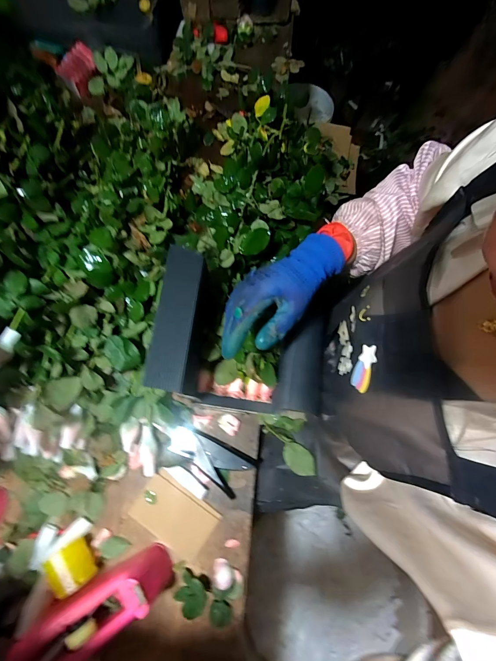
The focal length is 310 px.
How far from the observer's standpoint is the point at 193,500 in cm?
51.9

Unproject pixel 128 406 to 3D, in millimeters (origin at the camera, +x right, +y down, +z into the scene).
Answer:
(-207, 133, 520)

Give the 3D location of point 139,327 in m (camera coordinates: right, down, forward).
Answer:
(-0.189, -0.004, 0.528)

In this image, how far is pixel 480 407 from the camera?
0.686 feet

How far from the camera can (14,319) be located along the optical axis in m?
0.478

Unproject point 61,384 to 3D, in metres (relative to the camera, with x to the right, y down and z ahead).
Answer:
(-0.311, 0.091, 0.500)

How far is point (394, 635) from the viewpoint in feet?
2.858

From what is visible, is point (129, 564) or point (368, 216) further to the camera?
point (129, 564)

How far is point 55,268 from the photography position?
0.520m

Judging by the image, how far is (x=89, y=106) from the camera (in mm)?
795

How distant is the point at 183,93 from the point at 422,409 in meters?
0.947

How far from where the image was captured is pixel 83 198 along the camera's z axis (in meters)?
0.578

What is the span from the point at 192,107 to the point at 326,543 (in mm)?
1271

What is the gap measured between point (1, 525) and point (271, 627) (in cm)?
76.1

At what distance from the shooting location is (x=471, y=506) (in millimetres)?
208

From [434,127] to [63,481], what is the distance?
8.035 ft

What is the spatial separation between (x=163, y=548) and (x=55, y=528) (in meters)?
0.185

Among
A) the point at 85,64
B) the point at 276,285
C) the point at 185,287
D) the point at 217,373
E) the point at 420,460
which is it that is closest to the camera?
the point at 420,460

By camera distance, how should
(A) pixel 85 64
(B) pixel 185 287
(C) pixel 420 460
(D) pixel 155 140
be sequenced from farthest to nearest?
(A) pixel 85 64, (D) pixel 155 140, (B) pixel 185 287, (C) pixel 420 460

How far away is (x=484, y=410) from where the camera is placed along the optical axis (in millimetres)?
206

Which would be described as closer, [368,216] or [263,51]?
[368,216]

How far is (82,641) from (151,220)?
0.672 meters

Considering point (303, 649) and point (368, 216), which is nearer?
point (368, 216)
